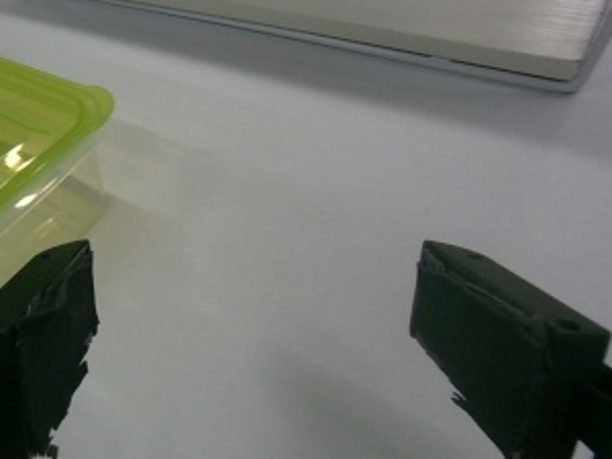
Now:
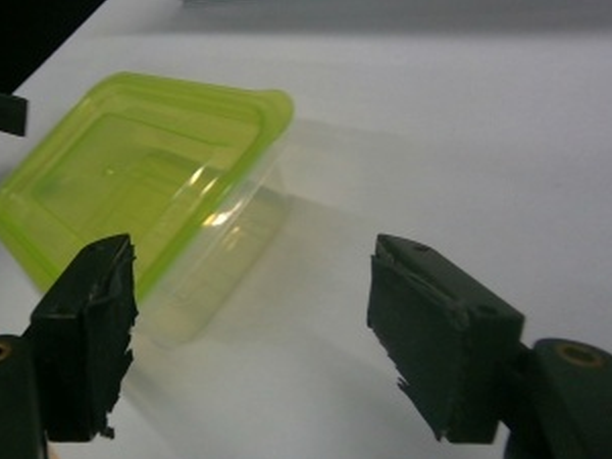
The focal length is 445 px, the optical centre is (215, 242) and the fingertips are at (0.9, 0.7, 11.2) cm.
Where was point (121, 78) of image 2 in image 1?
out of view
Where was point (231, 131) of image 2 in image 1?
[49, 118]
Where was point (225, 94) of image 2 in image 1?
[45, 80]
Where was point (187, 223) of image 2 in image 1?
out of view
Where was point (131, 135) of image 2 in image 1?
out of view
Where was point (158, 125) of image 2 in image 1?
out of view
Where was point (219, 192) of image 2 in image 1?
[26, 176]
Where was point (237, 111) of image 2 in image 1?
[58, 99]
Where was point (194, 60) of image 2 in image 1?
[32, 46]
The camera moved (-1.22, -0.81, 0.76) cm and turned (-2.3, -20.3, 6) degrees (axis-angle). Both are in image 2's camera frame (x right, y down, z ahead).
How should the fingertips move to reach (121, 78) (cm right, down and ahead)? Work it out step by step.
Same point in image 1: out of view, so can't triangulate
Depth by eye ≈ 24.3 cm
Right of the camera = (x − centre x) × depth / focal length = (121 − 215) × 24.3 / 445 = -5.1 cm
Down from the camera = (y − centre y) × depth / focal length = (78 − 242) × 24.3 / 445 = -9.0 cm
From the fingertips = (right, down, depth) − fingertips = (-5.1, -9.0, 24.3) − (0.9, 0.7, 11.2) = (-6.0, -9.7, 13.1) cm
Would closing now pinch that exact spot? no
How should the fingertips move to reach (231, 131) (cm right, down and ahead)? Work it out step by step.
Same point in image 1: (49, 118)
Lens distortion: small
With the camera's turn undone = (49, 118) rotated by (2.3, 20.3, -6) degrees = (201, 117)
Parallax in x = 201 − 231 = -30 px
Pixels from centre = 201 − 215 = -14 px
Depth = (focal length × move right − pixels from centre × move ahead) / parallax = (445 × (-1.22) − (-14) × 0.76) / (-30) = (-542.9 − (-10.64)) / (-30) = -532.26 / (-30) = 17.7 cm
Right of the camera = (x − centre x) × depth / focal length = (231 − 215) × 17.7 / 445 = 0.6 cm
Down from the camera = (y − centre y) × depth / focal length = (131 − 242) × 17.7 / 445 = -4.4 cm
From the fingertips = (right, down, depth) − fingertips = (0.6, -4.4, 17.7) − (0.9, 0.7, 11.2) = (-0.3, -5.1, 6.5) cm
Would closing now pinch that exact spot? no
